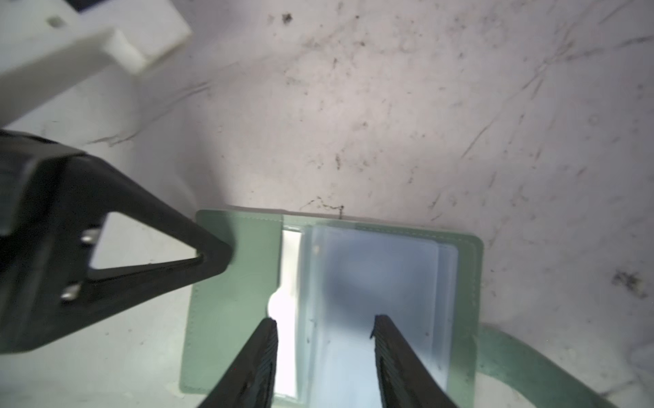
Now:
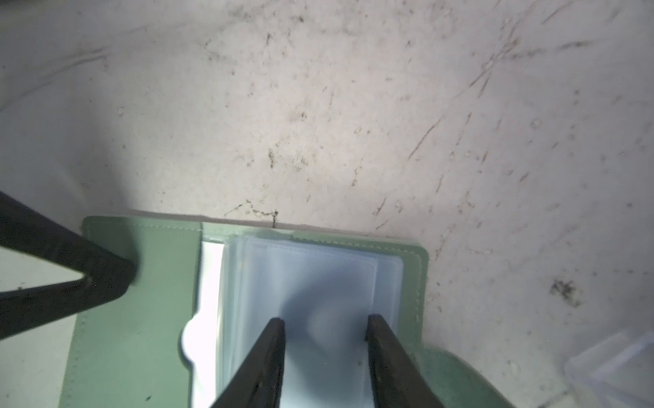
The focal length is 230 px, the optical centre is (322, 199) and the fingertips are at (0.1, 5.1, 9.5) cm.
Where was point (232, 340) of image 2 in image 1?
[309, 310]
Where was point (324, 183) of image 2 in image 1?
[384, 181]
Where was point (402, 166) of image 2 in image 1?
[455, 165]
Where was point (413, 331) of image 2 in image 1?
[469, 315]
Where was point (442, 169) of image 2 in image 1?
[495, 166]
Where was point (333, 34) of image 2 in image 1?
[390, 53]
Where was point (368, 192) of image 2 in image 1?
[423, 188]
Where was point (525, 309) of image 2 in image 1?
[585, 297]
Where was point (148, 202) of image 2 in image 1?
[240, 199]
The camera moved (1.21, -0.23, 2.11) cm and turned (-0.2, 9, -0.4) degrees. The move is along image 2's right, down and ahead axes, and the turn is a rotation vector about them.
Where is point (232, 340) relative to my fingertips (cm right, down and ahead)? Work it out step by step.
Match in image 1: (309, 310)
Lens distortion: small
Corrected for the turn = (309, 310) rotated by (0.2, -9, 0.4) degrees = (271, 311)
Shift in x = 271 - 232 = 39 px
Pixels from centre = 271 - 322 = -51 px
Depth = (focal length * move right - pixels from centre * move ahead) / shift = (230 * 1.21 - (-51) * 2.11) / 39 = (278.3 - (-107.61)) / 39 = 385.91 / 39 = 9.9 cm
Right of the camera: about -3.9 cm
Down from the camera: about 5.7 cm
From the fingertips = (right, down, depth) - fingertips = (-3.9, 5.7, 9.9) - (0.1, 5.1, 9.5) = (-4.0, 0.6, 0.4) cm
Between the fingers? maybe
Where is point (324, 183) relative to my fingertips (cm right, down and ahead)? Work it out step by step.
Match in image 1: (384, 181)
Lens distortion: small
Corrected for the turn = (384, 181) rotated by (0.2, -9, 0.4) degrees = (347, 181)
Shift in x = 347 - 324 = 23 px
Pixels from centre = 347 - 322 = 25 px
Depth = (focal length * move right - pixels from centre * move ahead) / shift = (230 * 1.21 - 25 * 2.11) / 23 = (278.3 - 52.75) / 23 = 225.55 / 23 = 9.8 cm
Right of the camera = (x - centre x) * depth / focal length = (324 - 322) * 9.8 / 230 = 0.1 cm
Down from the camera = (y - centre y) * depth / focal length = (183 - 199) * 9.8 / 230 = -0.7 cm
From the fingertips = (right, down, depth) - fingertips = (0.1, -0.7, 9.8) - (0.1, 5.1, 9.5) = (0.0, -5.8, 0.3) cm
Between the fingers? no
